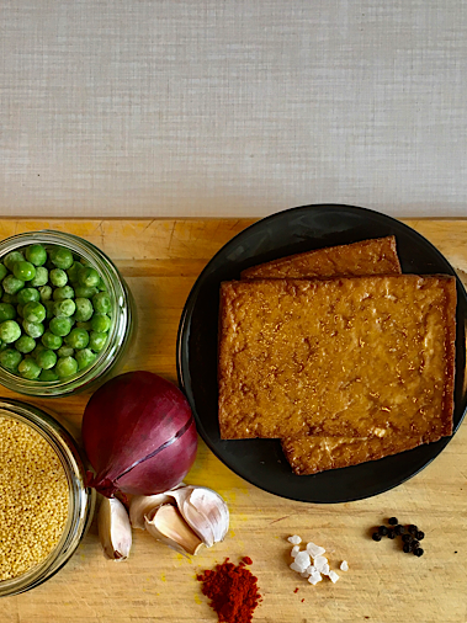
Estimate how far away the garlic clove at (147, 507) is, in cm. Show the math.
Edges: (132, 527), (167, 493)
Physical size ≈ 2.4 cm
Size in pixels = sqrt((167 - 132)^2 + (527 - 493)^2) = 49 px
Focal length ≈ 910 px
Distance from the camera = focal length * physical size / size in pixels = 910 * 2.4 / 49 = 44.6 cm
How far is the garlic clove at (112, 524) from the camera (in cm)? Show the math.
Edges: (113, 497), (116, 560)
Physical size ≈ 3.1 cm
Size in pixels = sqrt((116 - 113)^2 + (560 - 497)^2) = 63 px
Distance from the camera = focal length * physical size / size in pixels = 910 * 3.1 / 63 = 44.8 cm
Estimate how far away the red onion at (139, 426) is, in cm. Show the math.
Edges: (139, 370), (139, 494)
Physical size ≈ 5.7 cm
Size in pixels = 494 - 370 = 124 px
Distance from the camera = focal length * physical size / size in pixels = 910 * 5.7 / 124 = 41.8 cm
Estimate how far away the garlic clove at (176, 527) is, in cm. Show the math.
Edges: (157, 507), (193, 555)
Physical size ≈ 2.9 cm
Size in pixels = sqrt((193 - 157)^2 + (555 - 507)^2) = 60 px
Distance from the camera = focal length * physical size / size in pixels = 910 * 2.9 / 60 = 44.0 cm
